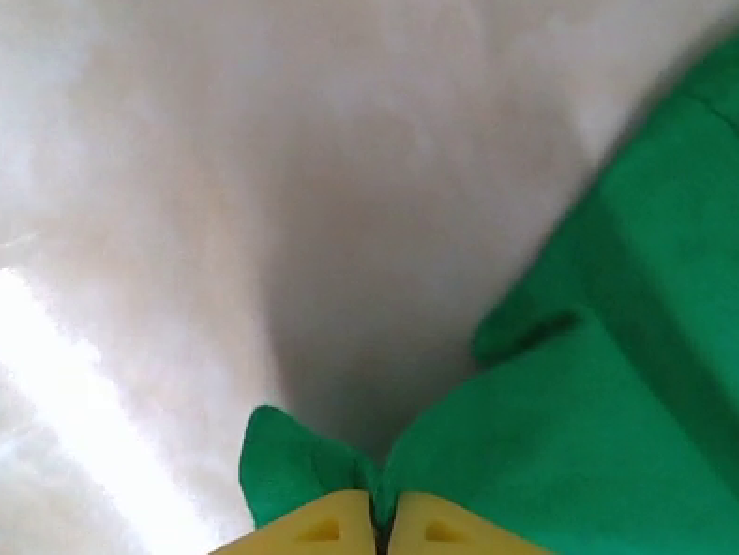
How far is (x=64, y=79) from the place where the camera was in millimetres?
109

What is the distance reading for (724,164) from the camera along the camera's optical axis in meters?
0.135

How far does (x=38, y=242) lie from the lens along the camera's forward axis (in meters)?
0.116

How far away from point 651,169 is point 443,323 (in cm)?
4.7

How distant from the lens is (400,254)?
12.9 cm

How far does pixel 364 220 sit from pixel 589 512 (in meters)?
0.076

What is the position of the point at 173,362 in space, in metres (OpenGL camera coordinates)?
(-0.034, -0.015, -0.128)

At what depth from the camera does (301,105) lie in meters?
0.117

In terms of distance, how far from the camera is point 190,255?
0.122m

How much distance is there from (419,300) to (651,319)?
0.047 meters

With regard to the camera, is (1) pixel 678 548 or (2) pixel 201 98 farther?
(1) pixel 678 548

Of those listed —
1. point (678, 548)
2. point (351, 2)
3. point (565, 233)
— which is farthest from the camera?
point (678, 548)

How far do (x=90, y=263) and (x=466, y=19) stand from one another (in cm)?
7.2

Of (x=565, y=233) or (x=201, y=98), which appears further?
(x=565, y=233)

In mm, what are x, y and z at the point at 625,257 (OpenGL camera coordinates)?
(48, 4, -138)

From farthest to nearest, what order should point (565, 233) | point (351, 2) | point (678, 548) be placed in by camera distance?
point (678, 548)
point (565, 233)
point (351, 2)

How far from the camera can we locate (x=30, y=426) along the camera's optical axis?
127 mm

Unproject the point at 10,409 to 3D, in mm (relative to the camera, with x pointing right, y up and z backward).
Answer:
(-61, -22, -125)

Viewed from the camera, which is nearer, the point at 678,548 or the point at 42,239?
the point at 42,239

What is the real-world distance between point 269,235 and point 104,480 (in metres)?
0.054

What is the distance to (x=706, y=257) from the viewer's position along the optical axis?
0.141 meters

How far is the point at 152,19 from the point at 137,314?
47 millimetres

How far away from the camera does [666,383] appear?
14.9 centimetres
